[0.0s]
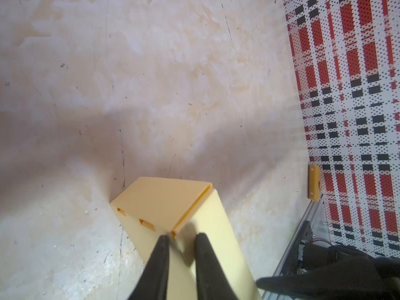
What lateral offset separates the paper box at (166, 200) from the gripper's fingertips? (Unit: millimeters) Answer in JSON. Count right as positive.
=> {"right_mm": -9}
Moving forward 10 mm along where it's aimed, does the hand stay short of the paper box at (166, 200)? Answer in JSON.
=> {"estimate": true}
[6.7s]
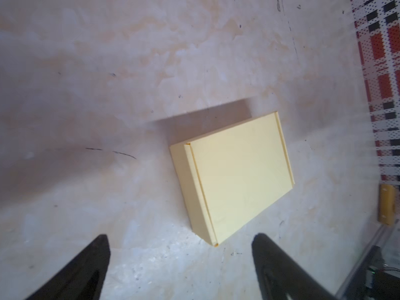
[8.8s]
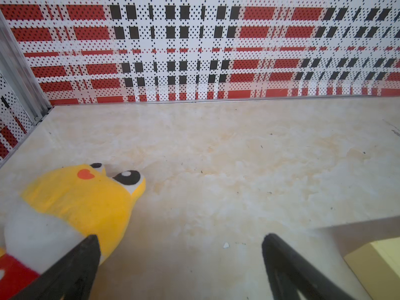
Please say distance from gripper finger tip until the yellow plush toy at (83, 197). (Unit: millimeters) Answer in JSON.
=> {"estimate_mm": 94}
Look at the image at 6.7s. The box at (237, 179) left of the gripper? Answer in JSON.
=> {"estimate": false}
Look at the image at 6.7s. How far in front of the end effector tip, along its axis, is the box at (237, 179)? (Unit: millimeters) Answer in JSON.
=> {"estimate_mm": 92}
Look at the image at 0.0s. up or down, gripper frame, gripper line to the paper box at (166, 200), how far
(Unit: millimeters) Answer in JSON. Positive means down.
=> {"down_mm": -6}
